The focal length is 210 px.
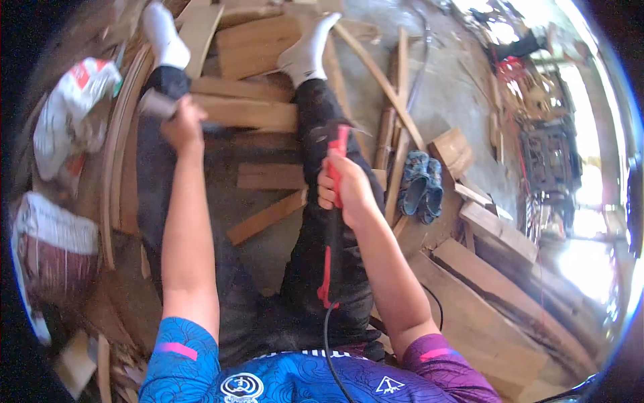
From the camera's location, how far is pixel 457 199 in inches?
37.70

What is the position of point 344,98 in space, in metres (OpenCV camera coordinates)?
(0.052, -0.337, 0.594)

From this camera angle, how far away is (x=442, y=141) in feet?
2.689

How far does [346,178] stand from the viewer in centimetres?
30.5

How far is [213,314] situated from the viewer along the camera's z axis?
24.5 centimetres

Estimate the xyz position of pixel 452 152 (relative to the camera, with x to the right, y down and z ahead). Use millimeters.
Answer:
(589, -247, 826)

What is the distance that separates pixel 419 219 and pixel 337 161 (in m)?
0.643

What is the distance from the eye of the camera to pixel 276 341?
0.991ft

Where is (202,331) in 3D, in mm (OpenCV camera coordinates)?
(-160, 160, 190)

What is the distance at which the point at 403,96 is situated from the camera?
0.750m

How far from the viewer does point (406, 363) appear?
0.721 feet

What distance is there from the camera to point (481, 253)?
0.798 meters

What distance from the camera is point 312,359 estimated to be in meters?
0.249
